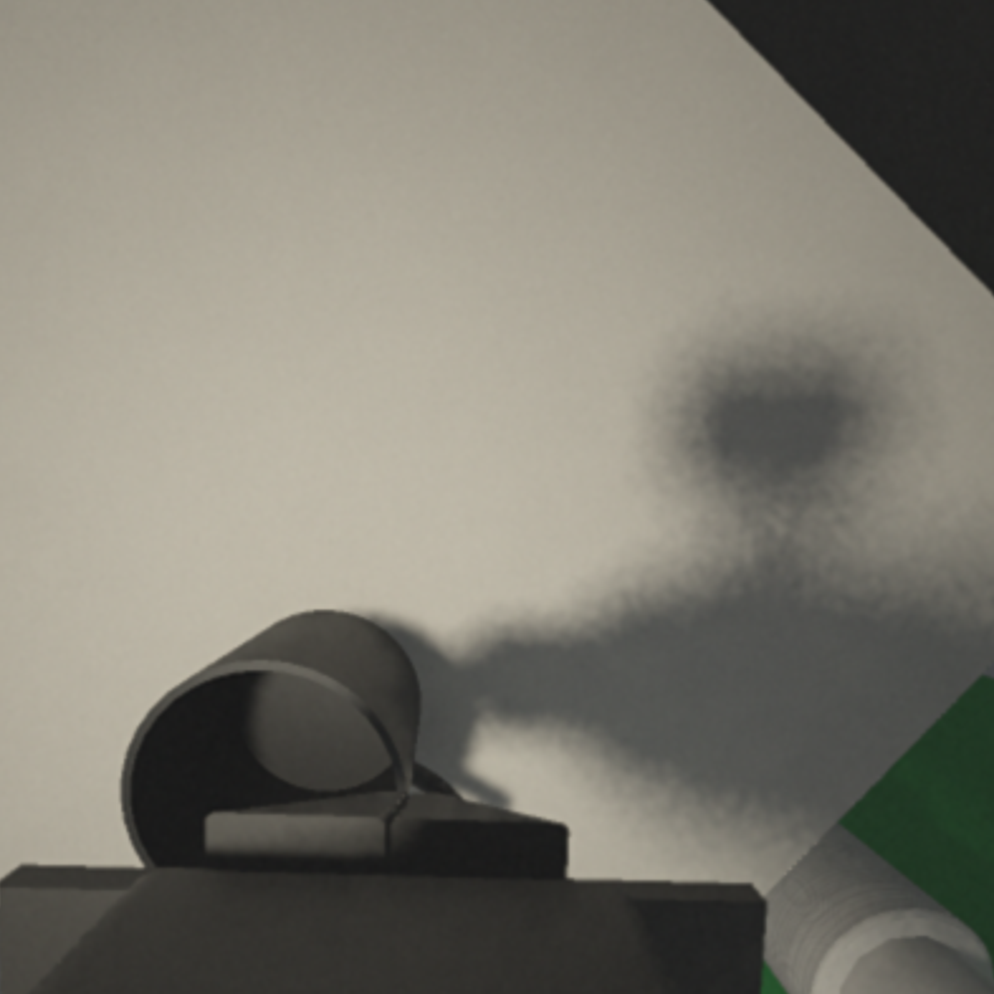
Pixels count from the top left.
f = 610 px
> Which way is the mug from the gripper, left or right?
Left
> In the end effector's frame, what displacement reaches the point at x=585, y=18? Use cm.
Right 6.3 centimetres, up 27.6 centimetres, forward 14.1 centimetres
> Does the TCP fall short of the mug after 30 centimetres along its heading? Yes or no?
No
